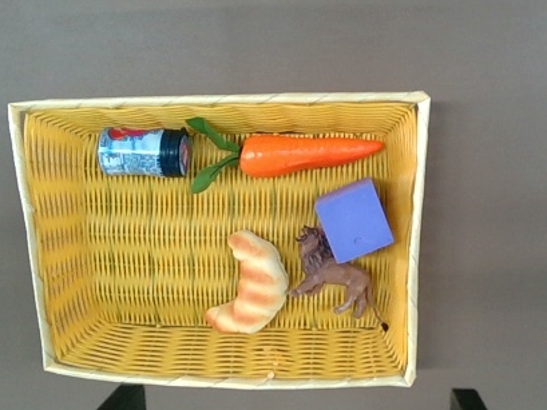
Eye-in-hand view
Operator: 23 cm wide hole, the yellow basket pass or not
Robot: no
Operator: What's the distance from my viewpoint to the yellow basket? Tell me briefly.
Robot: About 56.9 cm from the camera.
